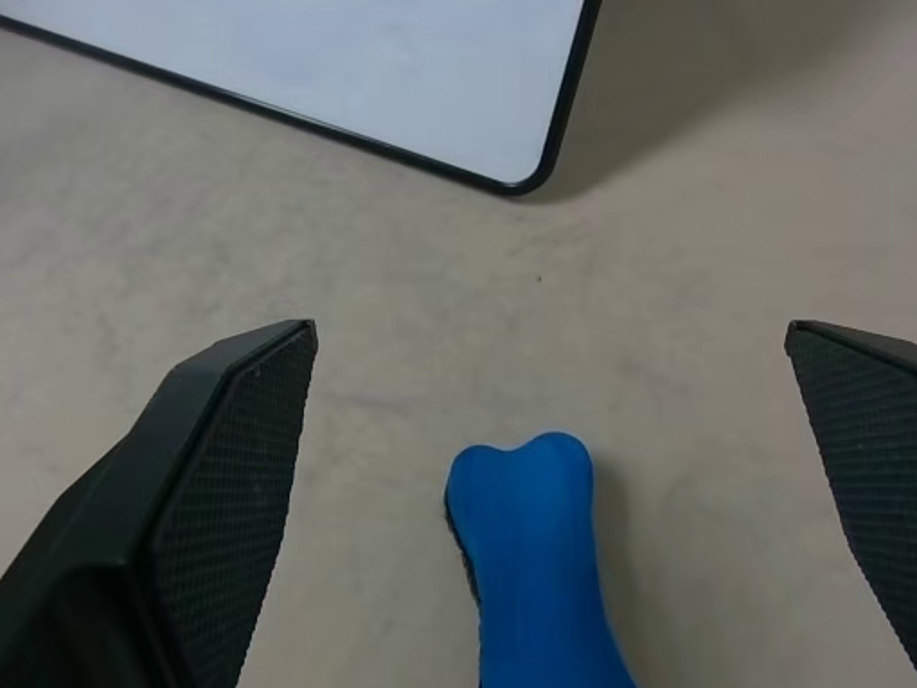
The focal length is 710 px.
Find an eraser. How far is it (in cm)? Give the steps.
Pixel: (540, 566)
Edge pixels: (472, 587), (598, 565)
Apparent size = sqrt((598 - 472)^2 + (587 - 565)^2) = 128 px
True size: about 2.8 cm
Distance = focal length * true size / apparent size = 710 * 2.8 / 128 = 15.5 cm
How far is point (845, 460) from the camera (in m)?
0.087
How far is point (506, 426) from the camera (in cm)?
18.8
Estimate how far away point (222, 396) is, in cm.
7.2
